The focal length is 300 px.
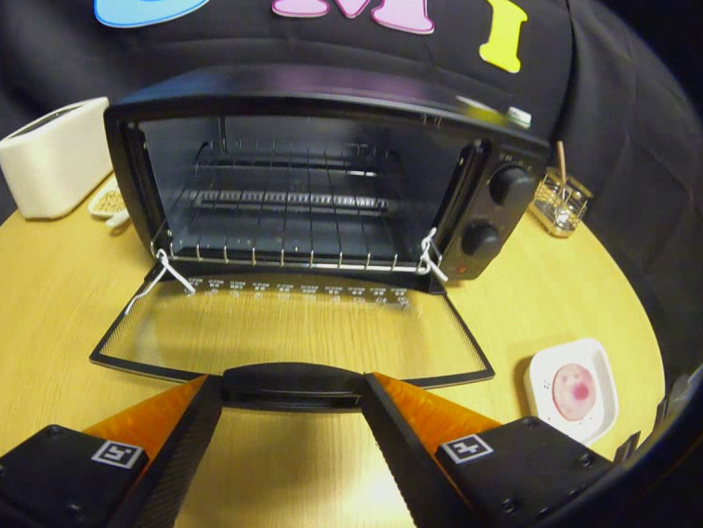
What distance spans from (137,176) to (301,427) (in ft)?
0.840

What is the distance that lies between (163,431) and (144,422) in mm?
11

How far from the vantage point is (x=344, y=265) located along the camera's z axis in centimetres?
27.8

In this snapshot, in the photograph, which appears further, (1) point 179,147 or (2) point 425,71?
(2) point 425,71

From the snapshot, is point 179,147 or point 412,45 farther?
point 412,45

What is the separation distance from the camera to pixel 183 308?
0.821ft

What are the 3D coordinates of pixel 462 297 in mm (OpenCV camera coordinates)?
(129, 43, 331)

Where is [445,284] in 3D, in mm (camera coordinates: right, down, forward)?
(109, 28, 340)

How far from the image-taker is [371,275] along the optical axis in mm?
288

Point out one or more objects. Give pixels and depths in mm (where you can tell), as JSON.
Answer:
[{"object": "stick", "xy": [562, 200]}, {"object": "white toaster", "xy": [56, 160], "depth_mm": 238}, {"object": "black toaster oven", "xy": [490, 188], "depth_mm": 218}, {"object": "round wooden table", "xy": [6, 320]}, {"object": "small white square plate", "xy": [596, 426]}]

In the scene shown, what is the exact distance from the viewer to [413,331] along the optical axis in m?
0.289

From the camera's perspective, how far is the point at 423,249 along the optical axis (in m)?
0.273

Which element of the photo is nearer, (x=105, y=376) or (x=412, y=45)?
(x=105, y=376)

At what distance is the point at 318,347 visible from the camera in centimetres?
25.4

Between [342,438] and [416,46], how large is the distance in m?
0.802

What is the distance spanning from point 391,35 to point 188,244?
65.4 centimetres

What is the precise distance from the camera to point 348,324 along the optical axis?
0.278 m

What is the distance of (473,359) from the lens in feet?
0.893
